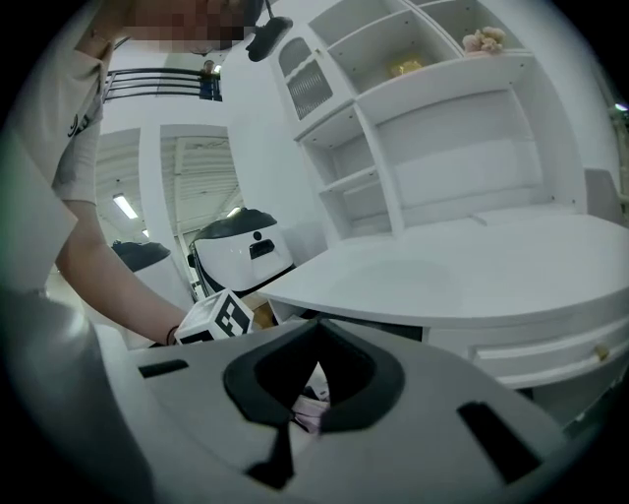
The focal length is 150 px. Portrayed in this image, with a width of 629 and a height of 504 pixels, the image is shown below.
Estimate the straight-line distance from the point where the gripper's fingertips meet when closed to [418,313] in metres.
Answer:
0.130

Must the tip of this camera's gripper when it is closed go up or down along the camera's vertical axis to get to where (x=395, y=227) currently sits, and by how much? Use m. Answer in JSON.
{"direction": "up", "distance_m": 0.125}

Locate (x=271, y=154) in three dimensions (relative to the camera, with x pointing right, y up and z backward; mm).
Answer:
(-348, 737, -1000)

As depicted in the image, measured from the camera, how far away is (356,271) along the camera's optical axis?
1.065 feet

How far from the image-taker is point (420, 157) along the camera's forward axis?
49.3 cm

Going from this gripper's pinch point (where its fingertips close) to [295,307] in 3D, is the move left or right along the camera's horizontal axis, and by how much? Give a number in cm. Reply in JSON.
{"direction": "left", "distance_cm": 6.0}

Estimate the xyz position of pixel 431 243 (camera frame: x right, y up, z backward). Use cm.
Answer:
(29.7, 1.6, -32.9)

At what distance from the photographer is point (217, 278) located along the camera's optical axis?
683mm

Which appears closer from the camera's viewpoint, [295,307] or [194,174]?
[295,307]

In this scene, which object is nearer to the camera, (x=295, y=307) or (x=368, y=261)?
(x=368, y=261)

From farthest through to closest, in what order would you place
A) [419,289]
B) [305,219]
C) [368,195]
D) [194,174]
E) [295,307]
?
[194,174] > [305,219] > [368,195] > [295,307] > [419,289]

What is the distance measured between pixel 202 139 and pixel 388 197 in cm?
264.3

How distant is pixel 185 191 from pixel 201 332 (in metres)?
4.229

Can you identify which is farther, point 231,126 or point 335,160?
point 231,126

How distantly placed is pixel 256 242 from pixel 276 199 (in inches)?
20.11

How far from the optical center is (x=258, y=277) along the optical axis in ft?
2.474

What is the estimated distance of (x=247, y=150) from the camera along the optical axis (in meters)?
1.188

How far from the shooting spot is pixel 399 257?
321mm

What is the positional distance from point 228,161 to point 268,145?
7.226 ft

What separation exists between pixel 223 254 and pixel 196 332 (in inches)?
25.98

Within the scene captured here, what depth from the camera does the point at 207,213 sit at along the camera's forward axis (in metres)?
4.839

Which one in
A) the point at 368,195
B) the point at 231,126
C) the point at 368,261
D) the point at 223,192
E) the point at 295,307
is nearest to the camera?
the point at 368,261

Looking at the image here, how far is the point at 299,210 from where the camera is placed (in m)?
1.013

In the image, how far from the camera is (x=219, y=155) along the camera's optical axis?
6.901 feet

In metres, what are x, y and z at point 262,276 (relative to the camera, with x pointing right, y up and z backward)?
(-0.294, -0.142, -0.772)

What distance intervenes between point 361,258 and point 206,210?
5939mm

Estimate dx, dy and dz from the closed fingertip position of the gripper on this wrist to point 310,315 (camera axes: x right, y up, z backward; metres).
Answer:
(-0.015, -0.154, -0.340)
